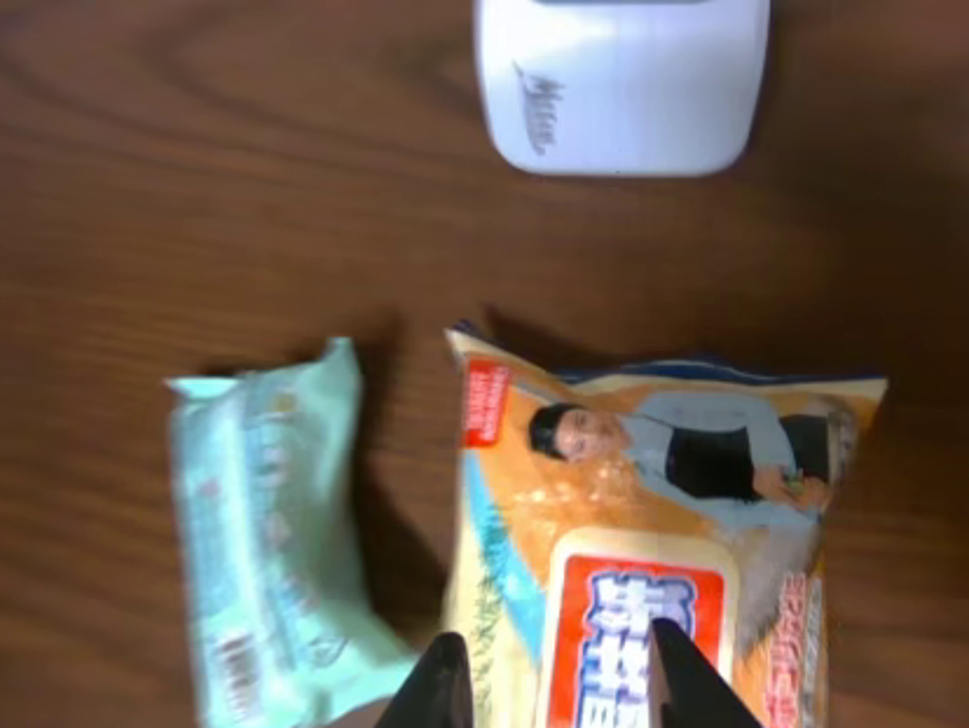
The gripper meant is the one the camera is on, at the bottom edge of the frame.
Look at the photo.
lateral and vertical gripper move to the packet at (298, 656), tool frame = Left by 6.7 cm / down by 7.6 cm.
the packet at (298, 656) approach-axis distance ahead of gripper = 9.2 cm.
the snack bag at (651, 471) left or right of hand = Right.
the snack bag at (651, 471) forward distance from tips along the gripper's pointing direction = 9.0 cm.
